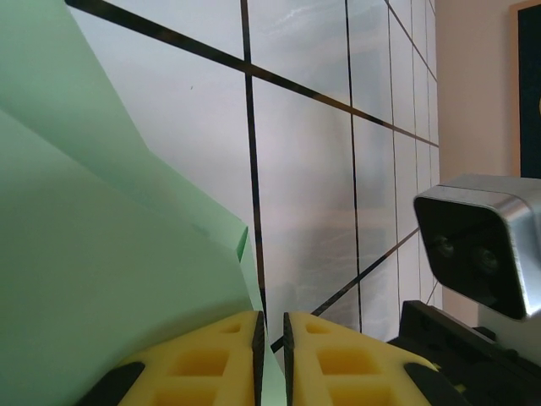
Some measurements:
### Distance of the spot at (508, 313) from the lens, in centimetres? Just the number.
11.1

### What distance separates the spot at (527, 27) from the camera, in centimetres? Just the number.
50.7

### How far away does the spot at (422, 213) sit from the point where this was shot, in centimetres? Just the number.
12.8

### Next: the spot at (433, 19) or the spot at (120, 88), which is closer to the camera?
spot at (120, 88)

